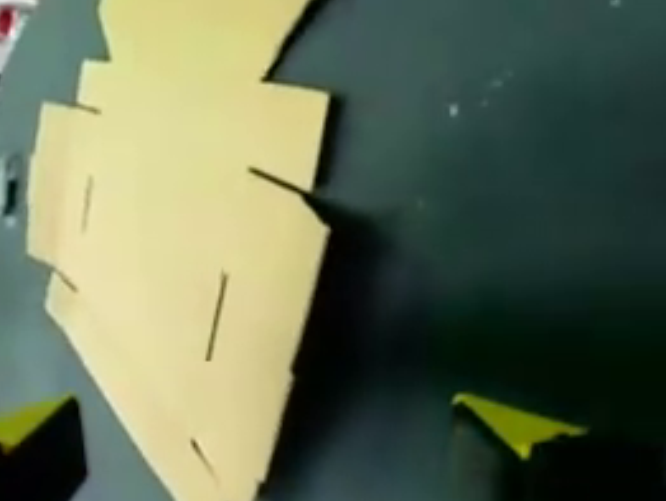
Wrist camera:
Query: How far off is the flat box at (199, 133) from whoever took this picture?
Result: It's 255 mm away.
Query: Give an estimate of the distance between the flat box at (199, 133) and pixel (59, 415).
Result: About 188 mm apart.
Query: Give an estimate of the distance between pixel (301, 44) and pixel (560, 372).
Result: They're about 157 mm apart.
